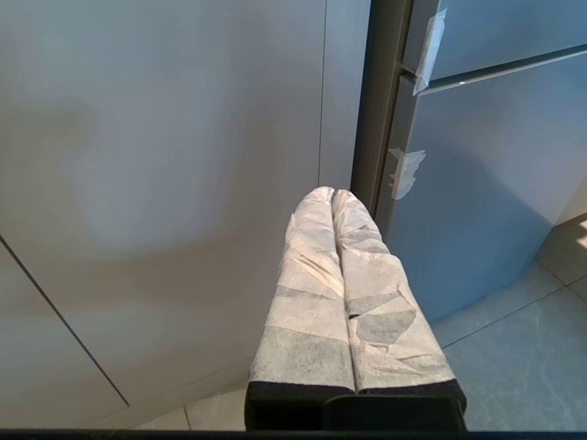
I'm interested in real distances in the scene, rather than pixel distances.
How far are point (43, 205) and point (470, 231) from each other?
785 mm

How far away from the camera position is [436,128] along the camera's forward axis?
59.1 centimetres

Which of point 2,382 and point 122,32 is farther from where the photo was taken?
point 2,382

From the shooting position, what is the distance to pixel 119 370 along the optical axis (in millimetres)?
765

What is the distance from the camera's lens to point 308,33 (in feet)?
1.62

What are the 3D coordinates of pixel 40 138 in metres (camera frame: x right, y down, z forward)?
(-0.274, -0.088, 0.429)

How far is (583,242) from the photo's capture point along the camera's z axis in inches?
54.54

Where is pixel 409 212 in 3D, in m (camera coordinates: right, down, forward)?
(0.204, -0.013, 0.704)

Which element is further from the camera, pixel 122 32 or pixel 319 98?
pixel 319 98

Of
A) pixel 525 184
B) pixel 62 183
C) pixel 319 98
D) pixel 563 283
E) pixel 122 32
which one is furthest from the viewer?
pixel 563 283

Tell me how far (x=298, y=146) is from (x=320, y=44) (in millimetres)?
150

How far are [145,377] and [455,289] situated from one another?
0.78 meters

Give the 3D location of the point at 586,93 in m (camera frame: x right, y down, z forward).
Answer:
(0.530, -0.230, 0.716)

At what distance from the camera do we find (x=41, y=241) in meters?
0.51

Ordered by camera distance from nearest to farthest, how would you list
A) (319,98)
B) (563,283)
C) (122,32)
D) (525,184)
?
(122,32) → (319,98) → (525,184) → (563,283)

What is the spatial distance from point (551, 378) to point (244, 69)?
1119 mm

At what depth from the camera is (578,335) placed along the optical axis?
114.1 centimetres

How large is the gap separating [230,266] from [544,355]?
3.107 ft

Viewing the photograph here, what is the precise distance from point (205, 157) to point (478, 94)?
407 millimetres

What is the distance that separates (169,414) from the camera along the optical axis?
97.0 centimetres

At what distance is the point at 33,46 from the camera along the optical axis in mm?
375

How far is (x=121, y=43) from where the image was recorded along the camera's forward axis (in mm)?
406
